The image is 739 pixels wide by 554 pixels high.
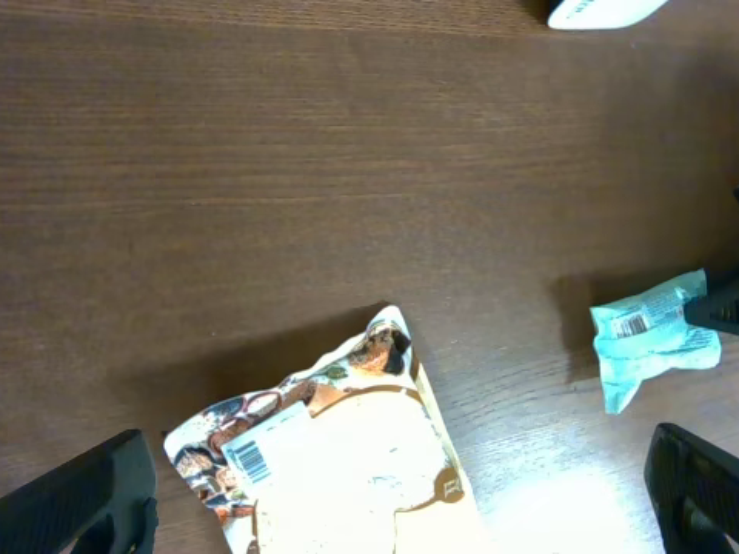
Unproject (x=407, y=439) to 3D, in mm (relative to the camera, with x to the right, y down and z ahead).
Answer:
(24, 101, 309)

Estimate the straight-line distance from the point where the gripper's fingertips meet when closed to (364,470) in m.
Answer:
0.223

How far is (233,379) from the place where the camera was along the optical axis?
0.302 metres

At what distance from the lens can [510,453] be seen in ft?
1.173

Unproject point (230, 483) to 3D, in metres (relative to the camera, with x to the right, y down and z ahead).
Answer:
(-0.076, 0.113, 0.278)

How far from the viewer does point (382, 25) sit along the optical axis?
1.055 ft

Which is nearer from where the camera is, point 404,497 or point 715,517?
point 715,517

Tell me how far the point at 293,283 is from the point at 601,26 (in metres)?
0.298

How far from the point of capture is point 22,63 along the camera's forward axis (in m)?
0.269

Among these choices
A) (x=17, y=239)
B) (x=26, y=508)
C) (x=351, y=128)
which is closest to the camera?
(x=26, y=508)

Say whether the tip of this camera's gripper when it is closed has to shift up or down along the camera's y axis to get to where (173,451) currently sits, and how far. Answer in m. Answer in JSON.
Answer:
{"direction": "down", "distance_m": 0.059}

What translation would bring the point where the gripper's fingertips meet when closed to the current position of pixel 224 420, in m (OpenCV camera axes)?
(-0.083, 0.044, 0.179)

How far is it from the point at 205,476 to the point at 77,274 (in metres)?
0.128

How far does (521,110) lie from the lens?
352 mm

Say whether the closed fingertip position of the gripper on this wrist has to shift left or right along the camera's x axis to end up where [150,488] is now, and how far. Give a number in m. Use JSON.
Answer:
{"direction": "left", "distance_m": 0.047}

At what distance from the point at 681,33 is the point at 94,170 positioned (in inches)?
17.53

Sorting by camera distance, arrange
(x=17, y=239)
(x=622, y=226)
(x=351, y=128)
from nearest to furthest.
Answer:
(x=17, y=239) → (x=351, y=128) → (x=622, y=226)

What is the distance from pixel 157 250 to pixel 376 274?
129 millimetres

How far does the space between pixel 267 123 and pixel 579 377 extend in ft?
0.944

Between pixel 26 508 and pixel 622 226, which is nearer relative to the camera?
pixel 26 508

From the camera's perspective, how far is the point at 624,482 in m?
0.389

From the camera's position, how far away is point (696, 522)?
3.01 inches

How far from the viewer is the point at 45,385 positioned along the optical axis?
27.5 centimetres

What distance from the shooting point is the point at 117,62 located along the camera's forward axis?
280 mm

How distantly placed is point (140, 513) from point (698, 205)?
0.457m

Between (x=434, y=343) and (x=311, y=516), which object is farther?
(x=434, y=343)

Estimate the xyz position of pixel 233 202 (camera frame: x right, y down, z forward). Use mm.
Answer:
(-79, -44, 299)
